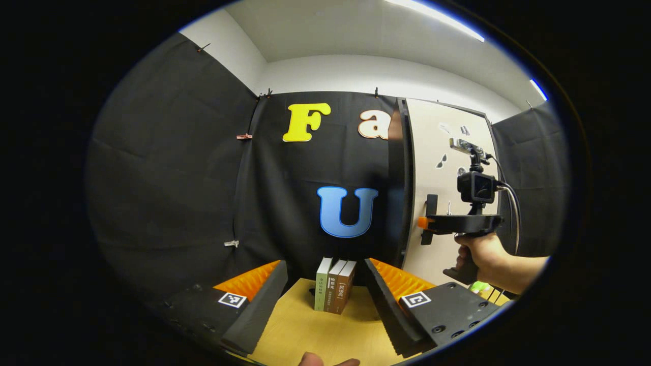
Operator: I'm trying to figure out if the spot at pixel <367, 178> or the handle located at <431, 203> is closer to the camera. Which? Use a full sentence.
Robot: Between the spot at pixel <367, 178> and the handle located at <431, 203>, the one that comes first in depth is the handle located at <431, 203>.
